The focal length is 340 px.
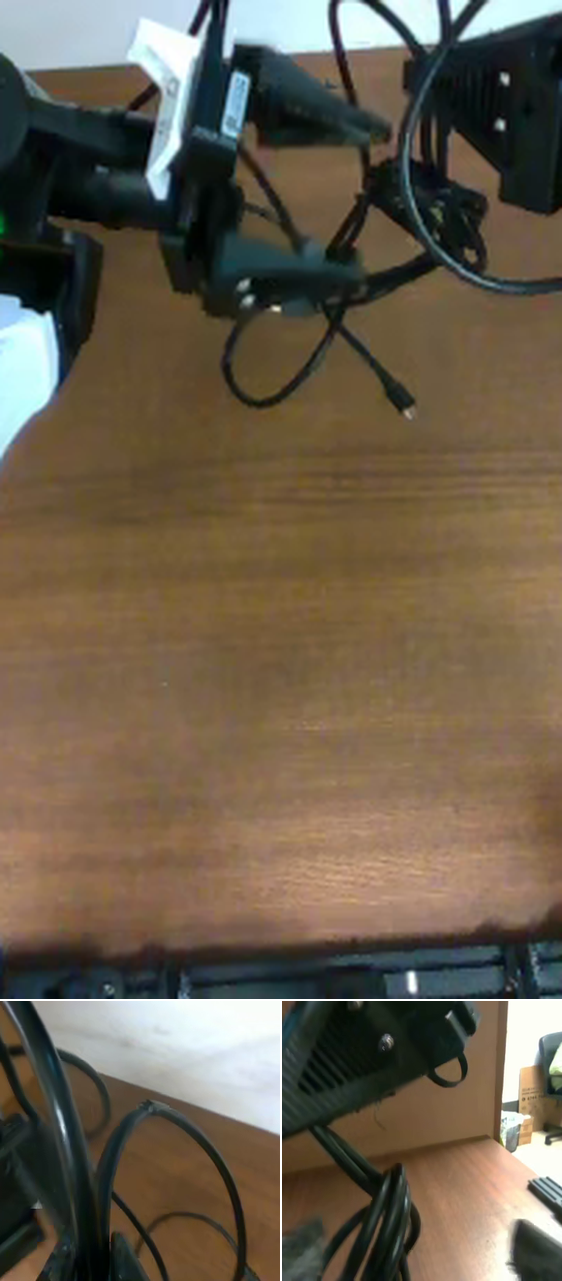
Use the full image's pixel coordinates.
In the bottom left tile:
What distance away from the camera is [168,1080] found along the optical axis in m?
0.686

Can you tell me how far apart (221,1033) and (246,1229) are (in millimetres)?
284

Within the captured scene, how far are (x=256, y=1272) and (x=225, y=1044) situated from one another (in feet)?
1.045

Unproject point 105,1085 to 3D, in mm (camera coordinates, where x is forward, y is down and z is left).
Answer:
(841, -141, 88)

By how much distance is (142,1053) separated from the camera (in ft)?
2.207

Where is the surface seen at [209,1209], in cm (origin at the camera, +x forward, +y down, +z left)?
(53.4, 10.4, -10.4)

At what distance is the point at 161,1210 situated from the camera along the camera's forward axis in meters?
0.560

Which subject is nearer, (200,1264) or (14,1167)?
(14,1167)

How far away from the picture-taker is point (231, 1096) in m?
0.593

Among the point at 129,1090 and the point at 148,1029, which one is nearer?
the point at 148,1029

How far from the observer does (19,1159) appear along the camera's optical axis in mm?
152

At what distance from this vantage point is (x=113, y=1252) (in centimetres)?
7.8

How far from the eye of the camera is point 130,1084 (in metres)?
0.807

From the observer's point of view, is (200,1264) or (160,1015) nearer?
(200,1264)

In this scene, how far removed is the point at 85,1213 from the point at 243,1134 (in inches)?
22.05

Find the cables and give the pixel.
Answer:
[68, 1136]

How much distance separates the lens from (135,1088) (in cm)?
78.9

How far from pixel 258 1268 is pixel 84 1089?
58.2cm
